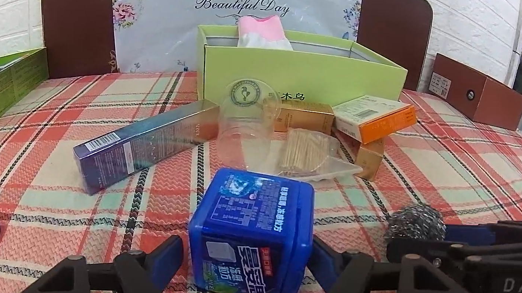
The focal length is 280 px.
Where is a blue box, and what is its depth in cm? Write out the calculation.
Position in the image: (252, 236)
Endpoints: (188, 225), (312, 247)
Apparent span = sqrt((312 - 188)**2 + (247 - 225)**2) = 126 px
Real span ~ 5.2 cm
Depth = focal length * real span / apparent span = 280 * 5.2 / 126 = 11.6 cm
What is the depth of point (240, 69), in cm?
27.9
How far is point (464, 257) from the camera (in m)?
0.09
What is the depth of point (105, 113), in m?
0.31
